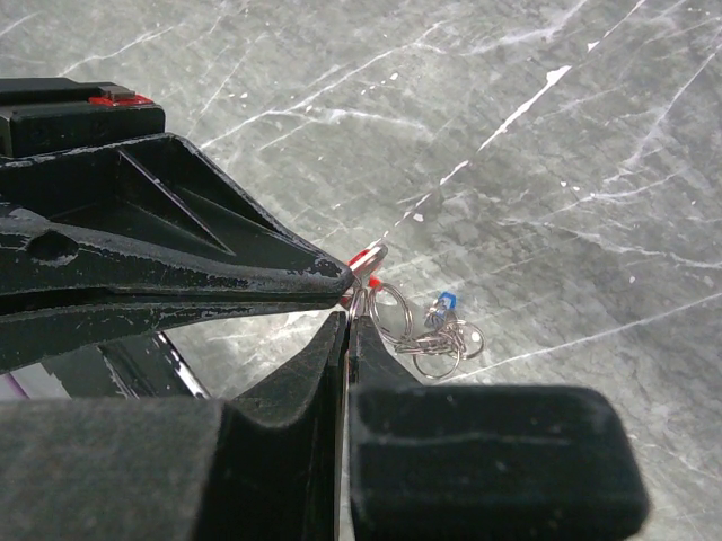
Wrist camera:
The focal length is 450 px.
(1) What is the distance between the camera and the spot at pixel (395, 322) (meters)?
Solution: 0.385 m
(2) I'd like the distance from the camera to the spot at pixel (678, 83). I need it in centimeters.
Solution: 34.9 cm
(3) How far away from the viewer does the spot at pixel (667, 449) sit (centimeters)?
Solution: 34.0 cm
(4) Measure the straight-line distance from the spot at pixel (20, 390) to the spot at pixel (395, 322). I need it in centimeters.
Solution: 39.7 cm
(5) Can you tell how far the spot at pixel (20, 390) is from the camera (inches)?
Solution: 17.8 in
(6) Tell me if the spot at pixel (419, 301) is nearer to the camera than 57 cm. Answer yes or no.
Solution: Yes
